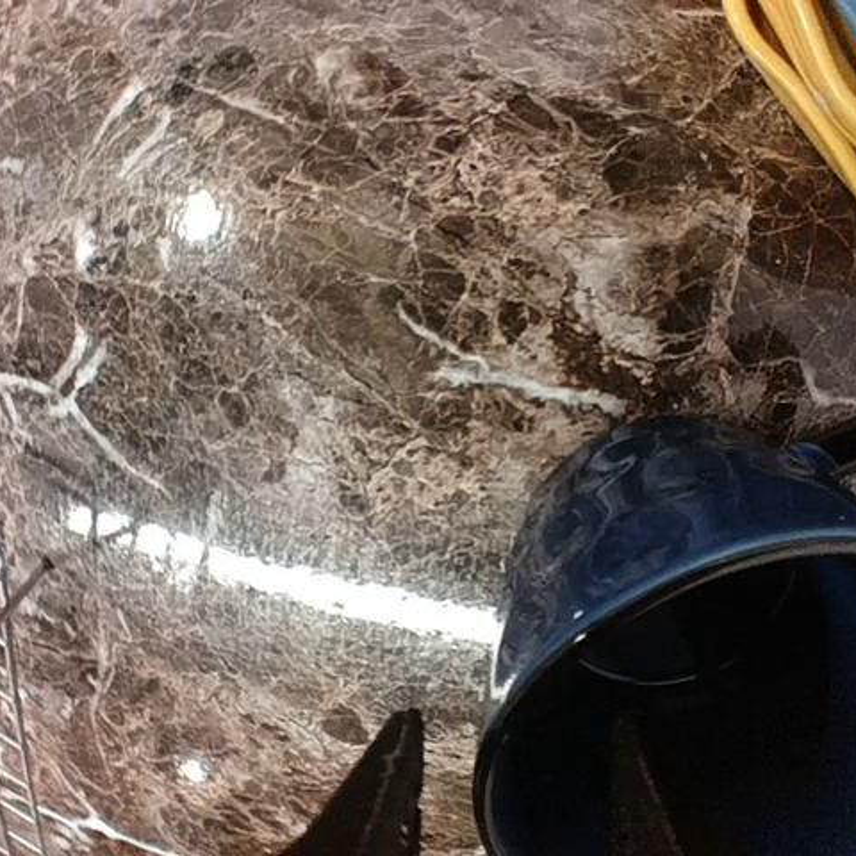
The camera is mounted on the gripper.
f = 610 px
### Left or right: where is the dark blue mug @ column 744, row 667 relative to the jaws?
Right

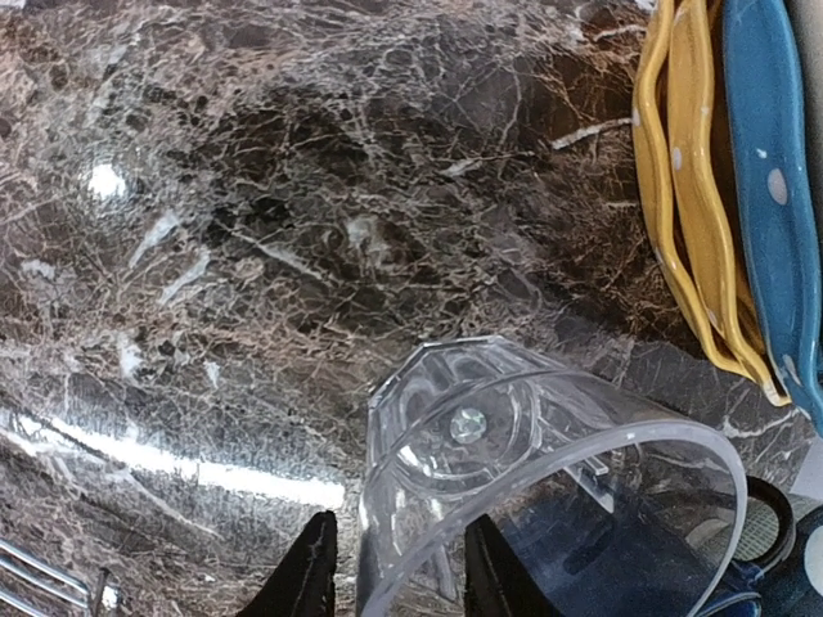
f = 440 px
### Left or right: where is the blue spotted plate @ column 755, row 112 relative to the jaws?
Right

